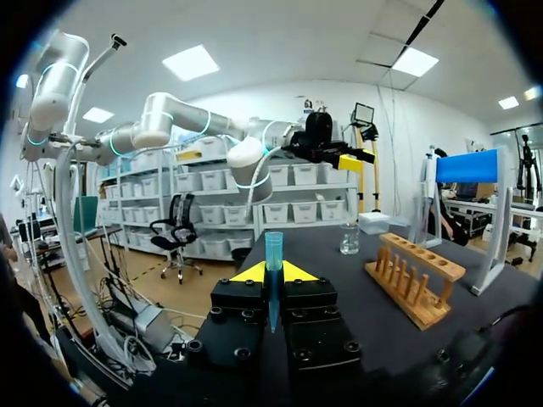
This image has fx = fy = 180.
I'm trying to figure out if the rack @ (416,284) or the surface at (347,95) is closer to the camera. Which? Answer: the rack @ (416,284)
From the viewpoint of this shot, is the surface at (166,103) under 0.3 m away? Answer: no
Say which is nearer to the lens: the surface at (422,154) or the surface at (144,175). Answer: the surface at (422,154)
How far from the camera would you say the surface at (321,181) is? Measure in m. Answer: 2.08 m
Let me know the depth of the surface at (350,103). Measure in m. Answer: 2.32 m
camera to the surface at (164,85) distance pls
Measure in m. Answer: 1.97 m
